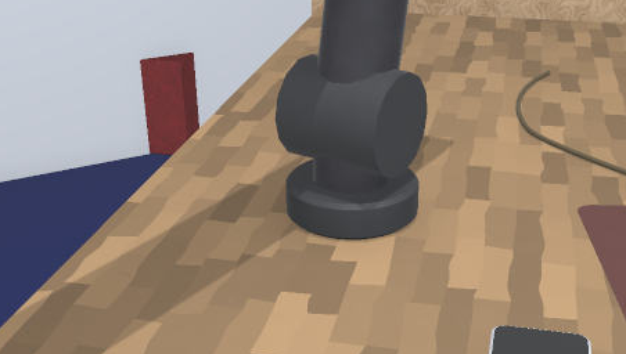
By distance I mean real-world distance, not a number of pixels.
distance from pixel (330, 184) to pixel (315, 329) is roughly 17 centimeters
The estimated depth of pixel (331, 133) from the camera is 74 centimeters.
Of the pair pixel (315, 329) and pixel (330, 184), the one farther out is pixel (330, 184).
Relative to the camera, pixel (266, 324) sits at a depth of 65 centimeters.
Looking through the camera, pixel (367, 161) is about 73 centimeters away.
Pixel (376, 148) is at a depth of 72 centimeters.
